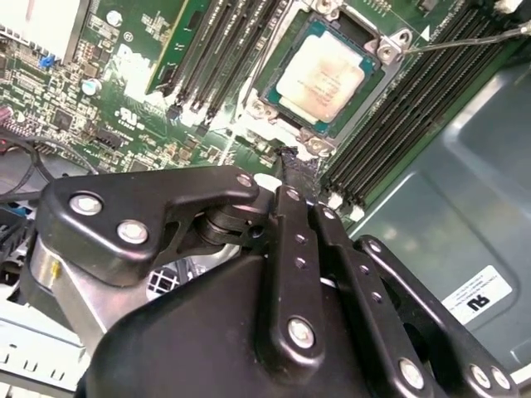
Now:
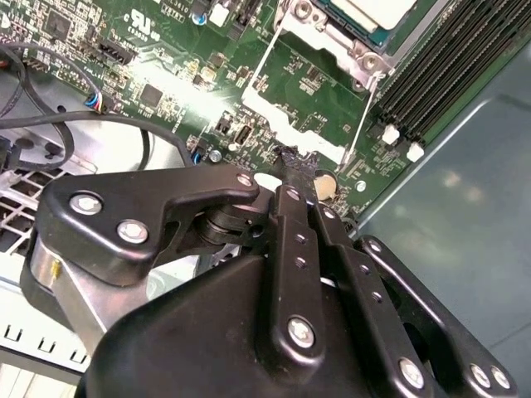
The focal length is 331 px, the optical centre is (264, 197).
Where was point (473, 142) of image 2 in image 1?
[401, 208]
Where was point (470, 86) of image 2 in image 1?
[400, 160]
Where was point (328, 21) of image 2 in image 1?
[278, 116]
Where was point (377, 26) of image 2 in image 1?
[318, 120]
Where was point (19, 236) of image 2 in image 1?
hidden
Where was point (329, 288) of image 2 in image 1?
on the gripper
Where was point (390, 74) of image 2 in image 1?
[332, 153]
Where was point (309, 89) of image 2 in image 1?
[268, 163]
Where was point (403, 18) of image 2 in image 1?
[340, 112]
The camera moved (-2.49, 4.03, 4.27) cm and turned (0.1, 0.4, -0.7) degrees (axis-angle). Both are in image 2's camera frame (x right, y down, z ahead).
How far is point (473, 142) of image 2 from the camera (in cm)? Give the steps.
In image 1: (401, 208)
Lens distortion: small
Corrected for the turn = (401, 208) rotated by (-0.1, -0.4, 0.7) degrees = (398, 210)
Shift in x = 398 - 473 = -75 px
Pixels from centre = 398 - 264 = 134 px
Depth = (focal length * move right - pixels from centre * move ahead) / shift = (331 * (-2.49) - 134 * 4.27) / (-75) = (-824.19 - 572.18) / (-75) = -1396.37 / (-75) = 18.6 cm
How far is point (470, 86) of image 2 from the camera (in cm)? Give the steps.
In image 1: (400, 160)
Lens distortion: small
Corrected for the turn = (400, 160) rotated by (-0.1, -0.4, 0.7) degrees = (398, 162)
Shift in y = 162 - 86 = 76 px
Pixels from centre = 162 - 197 = -35 px
Depth = (focal length * move down - pixels from centre * move ahead) / shift = (331 * 4.03 - (-35) * 4.27) / 76 = (1333.93 - (-149.45)) / 76 = 1483.38 / 76 = 19.5 cm
